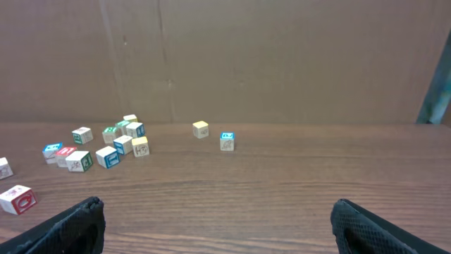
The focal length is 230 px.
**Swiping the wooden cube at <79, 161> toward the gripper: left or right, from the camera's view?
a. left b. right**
b

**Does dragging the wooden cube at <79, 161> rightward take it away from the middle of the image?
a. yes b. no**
b

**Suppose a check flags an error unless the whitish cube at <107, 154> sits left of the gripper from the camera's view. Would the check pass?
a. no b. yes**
b

